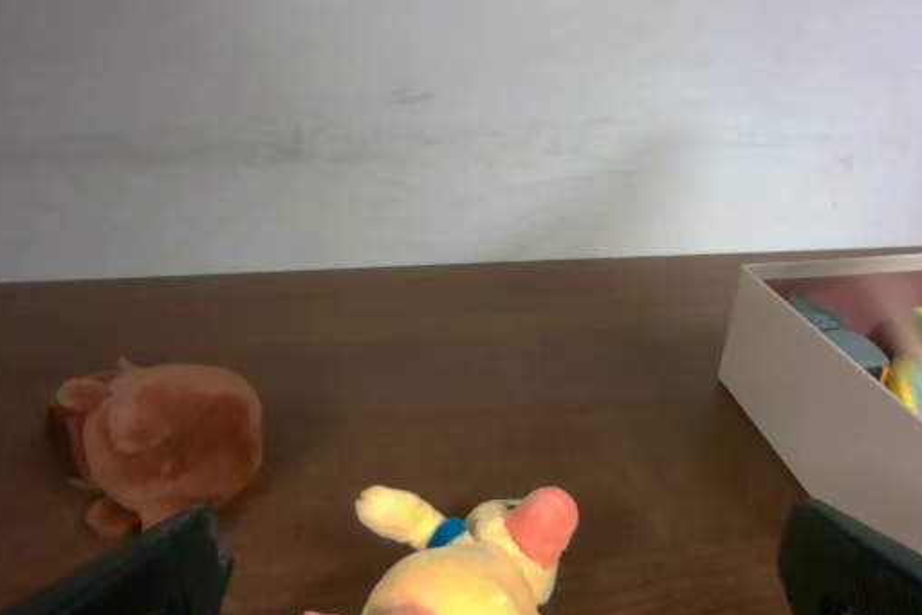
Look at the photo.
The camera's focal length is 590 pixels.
How far forward until the jaws are level with the plush located at column 159, row 422?
Answer: 166 mm
For alignment with the plush located at column 159, row 422, would you move the gripper left or right?
Answer: left
